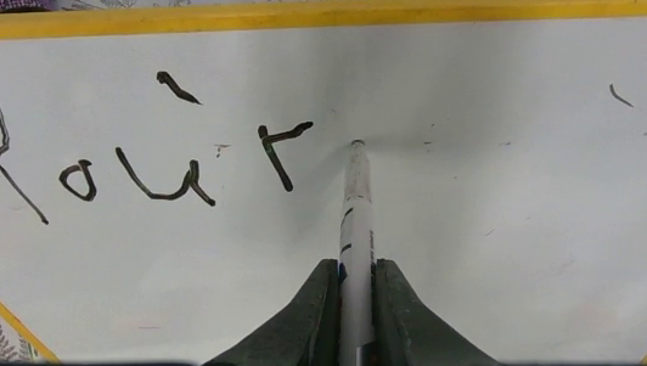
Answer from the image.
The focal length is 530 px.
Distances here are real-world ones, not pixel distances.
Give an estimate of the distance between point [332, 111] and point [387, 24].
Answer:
1.4 in
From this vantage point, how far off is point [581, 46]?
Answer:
5.9 in
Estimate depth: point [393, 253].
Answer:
8.8 in
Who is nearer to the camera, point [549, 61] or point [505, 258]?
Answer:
Point [549, 61]
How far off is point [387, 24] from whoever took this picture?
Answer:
5.8 in
